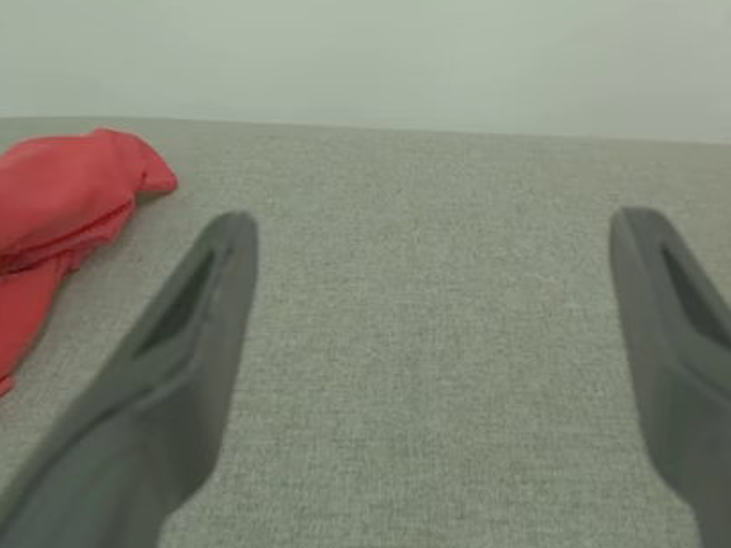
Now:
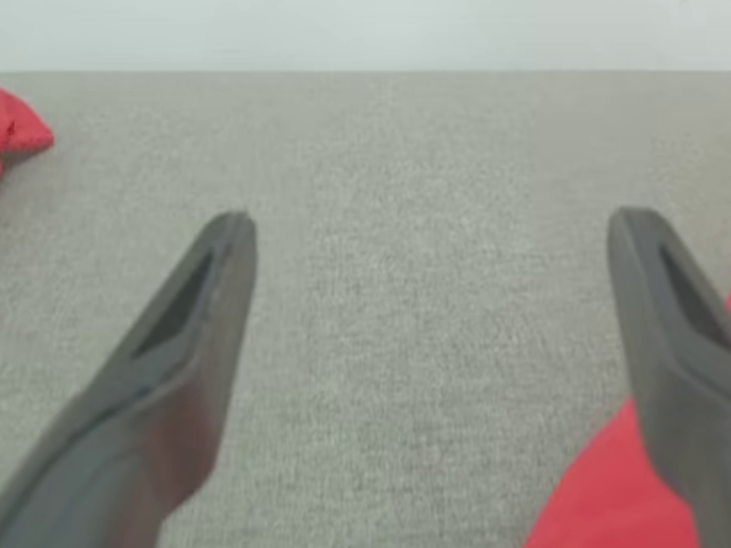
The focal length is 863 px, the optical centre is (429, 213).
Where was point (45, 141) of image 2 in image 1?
[170, 185]
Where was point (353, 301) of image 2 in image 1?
[452, 348]
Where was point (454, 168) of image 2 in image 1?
[542, 230]
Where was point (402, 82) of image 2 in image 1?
[491, 146]
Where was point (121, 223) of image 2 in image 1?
hidden
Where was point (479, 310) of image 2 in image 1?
[568, 364]
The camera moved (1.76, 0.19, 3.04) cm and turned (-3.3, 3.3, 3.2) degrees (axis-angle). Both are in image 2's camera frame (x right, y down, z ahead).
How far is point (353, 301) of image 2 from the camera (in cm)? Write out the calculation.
Match in image 1: (452, 348)
Lens distortion: small
Corrected for the turn = (452, 348) rotated by (3.3, -3.3, -3.2) degrees = (408, 297)
Disparity in x = 408 - 353 = 55 px
Pixels from centre = 408 - 429 = -21 px
Depth = (focal length * move right - pixels from centre * move ahead) / disparity = (863 * 1.76 - (-21) * 3.04) / 55 = (1518.88 - (-63.84)) / 55 = 1582.72 / 55 = 28.8 cm
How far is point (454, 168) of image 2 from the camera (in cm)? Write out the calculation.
Match in image 1: (542, 230)
Lens distortion: small
Corrected for the turn = (542, 230) rotated by (3.3, -3.3, -3.2) degrees = (491, 175)
Disparity in x = 491 - 454 = 37 px
Pixels from centre = 491 - 429 = 62 px
Depth = (focal length * move right - pixels from centre * move ahead) / disparity = (863 * 1.76 - 62 * 3.04) / 37 = (1518.88 - 188.48) / 37 = 1330.4 / 37 = 36.0 cm
